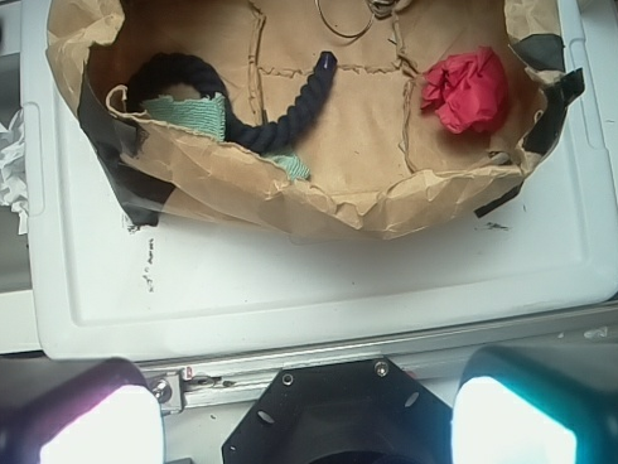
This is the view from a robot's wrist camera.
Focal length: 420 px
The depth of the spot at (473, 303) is 28 cm.
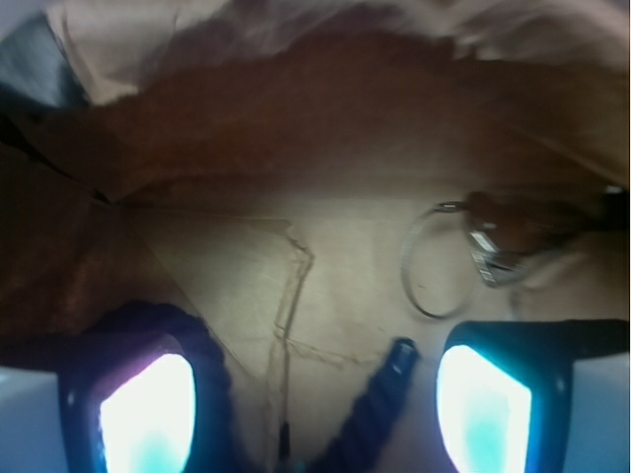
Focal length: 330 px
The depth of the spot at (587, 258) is 14 cm.
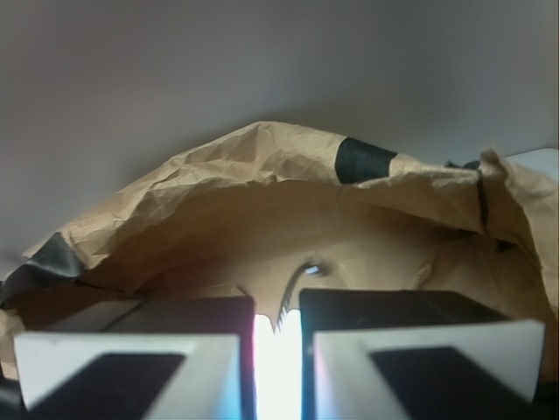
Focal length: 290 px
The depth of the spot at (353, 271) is 18 cm.
